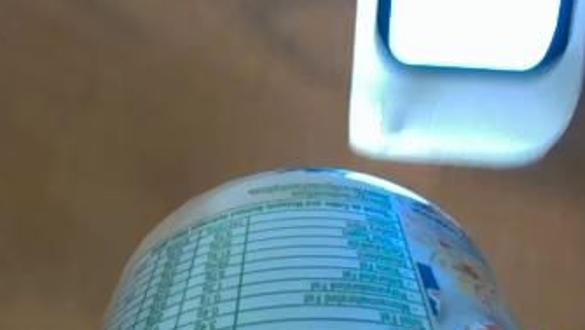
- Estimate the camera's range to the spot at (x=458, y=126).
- 0.232m
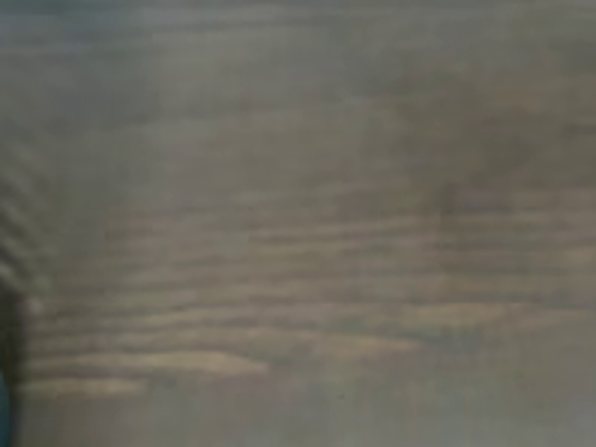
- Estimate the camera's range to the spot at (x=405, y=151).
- 0.523m
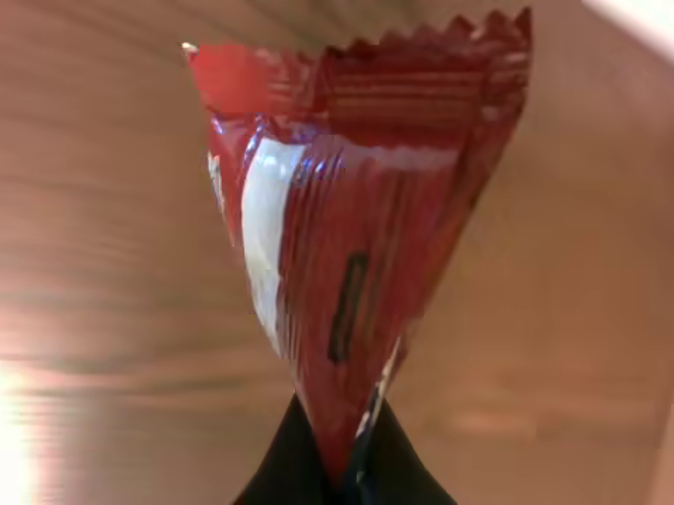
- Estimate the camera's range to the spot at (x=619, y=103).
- 0.389m
